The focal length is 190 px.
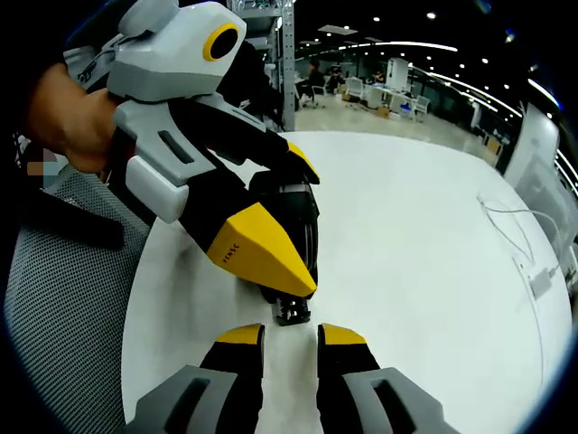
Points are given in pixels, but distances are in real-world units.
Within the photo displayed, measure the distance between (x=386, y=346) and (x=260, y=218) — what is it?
0.142 metres

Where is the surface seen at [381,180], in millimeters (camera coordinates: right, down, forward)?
(144, -78, 273)

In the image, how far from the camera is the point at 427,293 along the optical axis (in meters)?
0.148

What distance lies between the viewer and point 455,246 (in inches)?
7.10

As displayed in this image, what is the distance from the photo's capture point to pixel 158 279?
168 mm

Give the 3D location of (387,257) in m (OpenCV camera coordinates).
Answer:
(0.100, 0.028, 0.178)

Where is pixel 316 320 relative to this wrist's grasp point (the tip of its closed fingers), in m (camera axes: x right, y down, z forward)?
(0.017, 0.013, 0.018)

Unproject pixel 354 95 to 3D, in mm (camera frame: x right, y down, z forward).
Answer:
(1446, -3069, 3413)

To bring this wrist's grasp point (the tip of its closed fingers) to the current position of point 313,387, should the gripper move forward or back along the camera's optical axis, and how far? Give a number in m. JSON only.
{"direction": "back", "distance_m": 0.020}

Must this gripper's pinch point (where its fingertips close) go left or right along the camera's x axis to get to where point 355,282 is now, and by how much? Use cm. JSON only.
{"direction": "right", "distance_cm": 5.5}

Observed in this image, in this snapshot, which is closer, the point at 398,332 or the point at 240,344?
the point at 240,344

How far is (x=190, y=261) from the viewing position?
185 mm

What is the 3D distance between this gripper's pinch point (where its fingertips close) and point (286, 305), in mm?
15

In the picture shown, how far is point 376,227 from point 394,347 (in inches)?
5.21

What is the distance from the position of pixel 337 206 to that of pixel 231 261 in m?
0.180

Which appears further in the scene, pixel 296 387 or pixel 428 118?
pixel 428 118

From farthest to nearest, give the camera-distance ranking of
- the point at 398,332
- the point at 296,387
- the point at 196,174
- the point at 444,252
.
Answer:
the point at 444,252 > the point at 398,332 > the point at 296,387 > the point at 196,174

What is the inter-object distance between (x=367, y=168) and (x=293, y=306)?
10.41 inches

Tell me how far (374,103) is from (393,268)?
14.710 ft

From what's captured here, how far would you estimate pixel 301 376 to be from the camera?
11.3cm

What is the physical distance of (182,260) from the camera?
186 mm

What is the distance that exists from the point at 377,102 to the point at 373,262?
14.720 ft

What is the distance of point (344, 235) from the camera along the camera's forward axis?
0.201 m

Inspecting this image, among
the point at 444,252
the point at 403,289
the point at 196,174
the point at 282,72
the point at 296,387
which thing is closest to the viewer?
the point at 196,174

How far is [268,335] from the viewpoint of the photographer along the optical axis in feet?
0.447

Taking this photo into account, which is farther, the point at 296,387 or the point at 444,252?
the point at 444,252

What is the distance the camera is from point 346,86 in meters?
3.451
